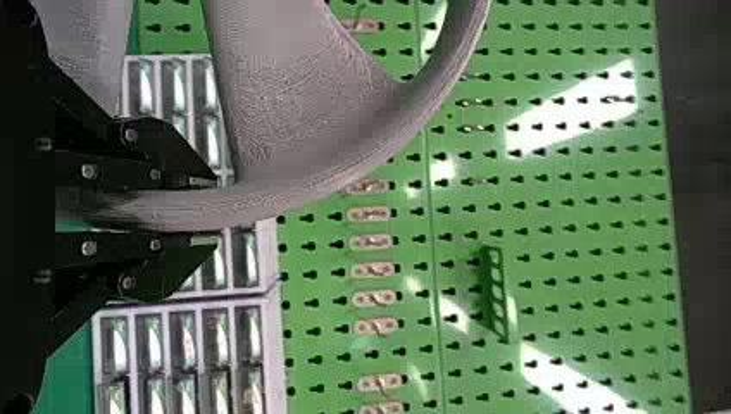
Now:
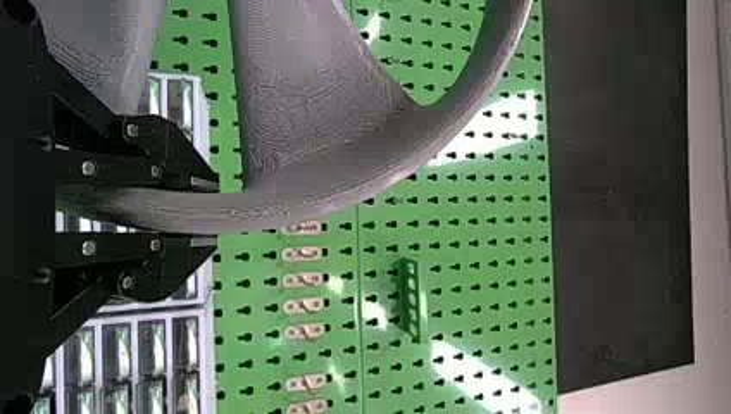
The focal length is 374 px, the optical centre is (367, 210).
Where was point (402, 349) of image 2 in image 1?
[487, 350]
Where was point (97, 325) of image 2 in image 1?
[164, 311]
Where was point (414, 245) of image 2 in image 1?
[497, 232]
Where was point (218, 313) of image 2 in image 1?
[285, 304]
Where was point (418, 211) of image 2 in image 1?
[499, 192]
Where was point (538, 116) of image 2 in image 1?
[648, 73]
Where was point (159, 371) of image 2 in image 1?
[223, 362]
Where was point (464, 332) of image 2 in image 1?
[562, 332]
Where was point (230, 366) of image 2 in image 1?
[299, 361]
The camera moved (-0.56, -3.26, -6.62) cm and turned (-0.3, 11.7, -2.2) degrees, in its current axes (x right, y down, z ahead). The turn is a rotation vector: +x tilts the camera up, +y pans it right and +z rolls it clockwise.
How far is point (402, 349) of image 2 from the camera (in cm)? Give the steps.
In image 1: (487, 350)
Lens distortion: small
With the camera's turn undone = (487, 350) rotated by (0.3, -11.7, 2.2) degrees = (402, 345)
Disparity in y = 345 - 349 = -4 px, too small to triangulate
Depth: about 76.9 cm
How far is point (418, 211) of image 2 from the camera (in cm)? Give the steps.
In image 1: (499, 192)
Lens distortion: small
With the camera's turn undone = (499, 192) rotated by (0.3, -11.7, 2.2) degrees = (418, 194)
Disparity in y = 194 - 211 = -17 px
Pixels from centre = 194 - 210 = -16 px
Depth = (focal length * move down - pixels from centre * move ahead) / disparity = (374 * (-3.26) - (-16) * (-6.62)) / (-17) = (-1219.24 - 105.92) / (-17) = -1325.16 / (-17) = 78.0 cm
